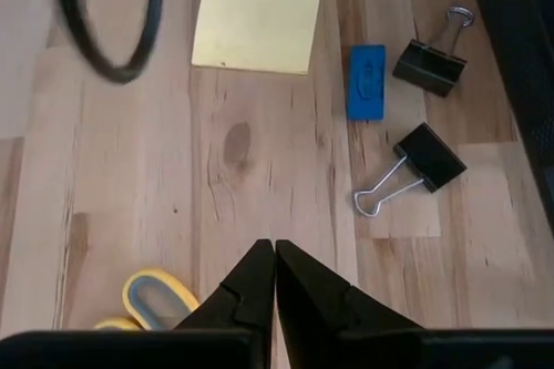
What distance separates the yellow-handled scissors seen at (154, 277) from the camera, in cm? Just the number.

20.1

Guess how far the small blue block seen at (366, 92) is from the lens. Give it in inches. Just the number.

8.1

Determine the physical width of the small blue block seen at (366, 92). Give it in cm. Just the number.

1.9

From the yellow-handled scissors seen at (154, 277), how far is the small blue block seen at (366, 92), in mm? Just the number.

159

